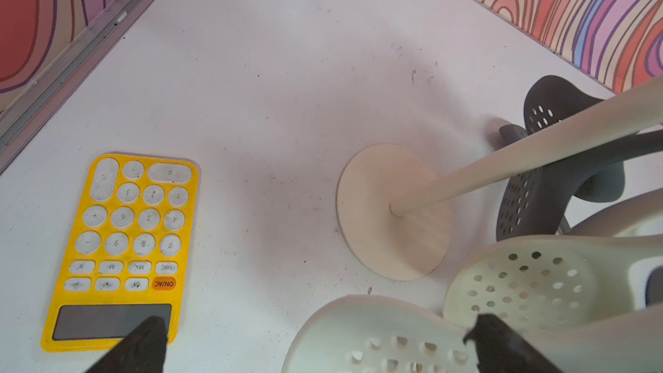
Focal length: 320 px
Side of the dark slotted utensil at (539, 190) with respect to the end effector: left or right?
right
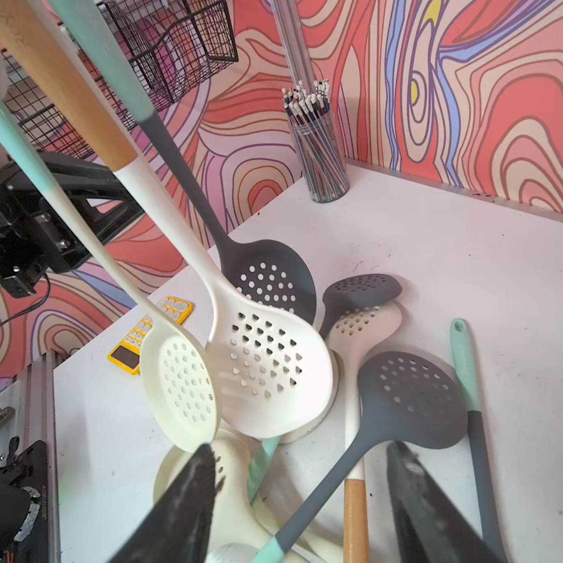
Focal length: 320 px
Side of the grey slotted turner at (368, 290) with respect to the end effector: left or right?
right
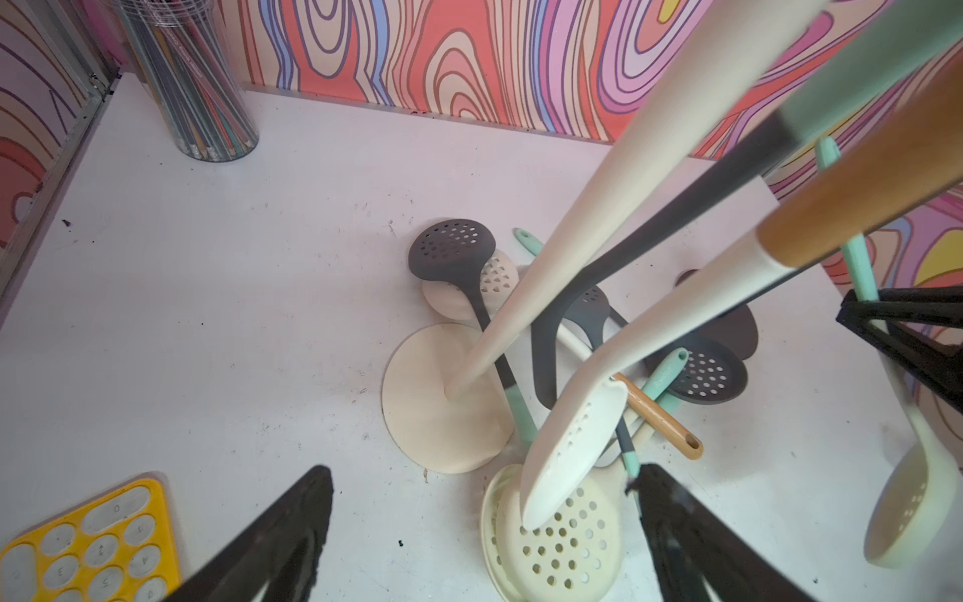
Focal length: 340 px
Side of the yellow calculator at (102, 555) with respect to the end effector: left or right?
left
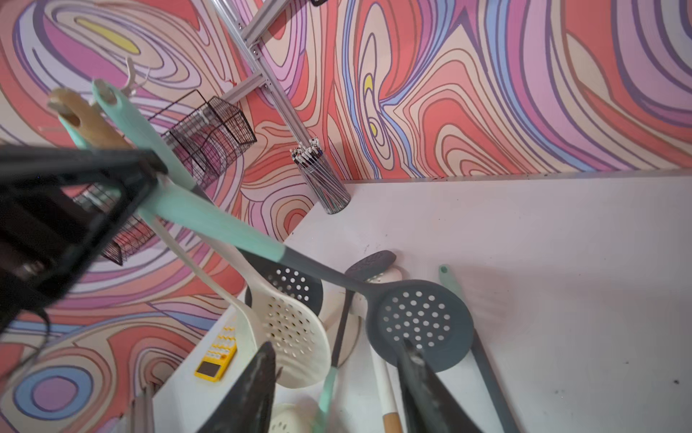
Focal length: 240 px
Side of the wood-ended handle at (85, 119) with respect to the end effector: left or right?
left
